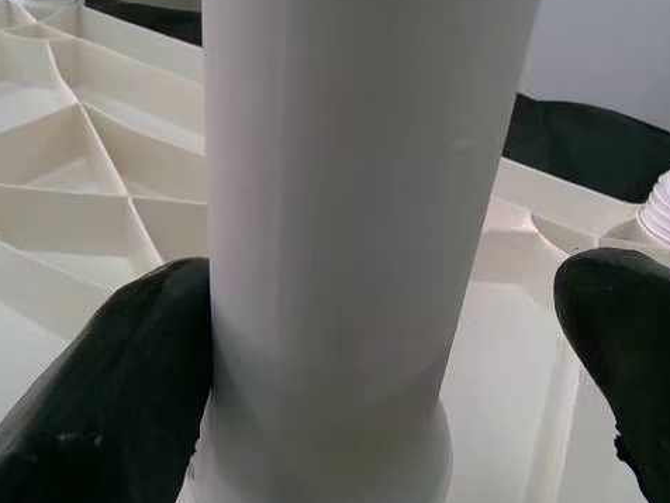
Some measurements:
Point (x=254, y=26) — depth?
approx. 5.5 cm
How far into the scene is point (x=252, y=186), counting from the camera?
approx. 6.3 cm
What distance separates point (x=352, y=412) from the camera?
approx. 7.8 cm
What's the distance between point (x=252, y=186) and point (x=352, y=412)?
approx. 3.4 cm
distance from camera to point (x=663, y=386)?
approx. 7.0 cm
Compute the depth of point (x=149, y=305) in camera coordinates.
approx. 7.5 cm
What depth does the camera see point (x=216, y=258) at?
approx. 7.5 cm
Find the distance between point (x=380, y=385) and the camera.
approx. 7.6 cm
